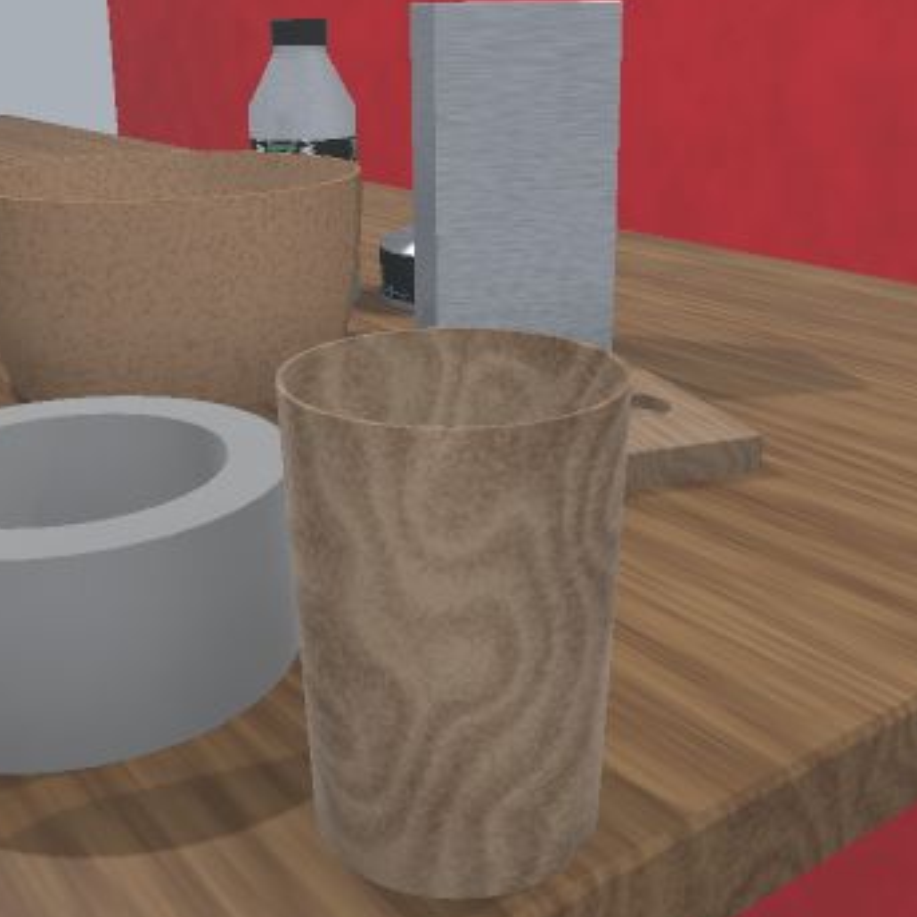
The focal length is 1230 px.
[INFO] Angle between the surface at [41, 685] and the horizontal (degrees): 90
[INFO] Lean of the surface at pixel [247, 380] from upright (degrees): 16
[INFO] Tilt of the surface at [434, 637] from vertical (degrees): 3
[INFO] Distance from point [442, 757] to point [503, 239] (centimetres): 34
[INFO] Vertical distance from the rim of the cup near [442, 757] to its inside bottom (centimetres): 8
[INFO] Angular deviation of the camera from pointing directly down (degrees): 70
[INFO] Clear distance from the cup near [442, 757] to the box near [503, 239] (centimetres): 27
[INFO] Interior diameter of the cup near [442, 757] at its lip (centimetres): 6
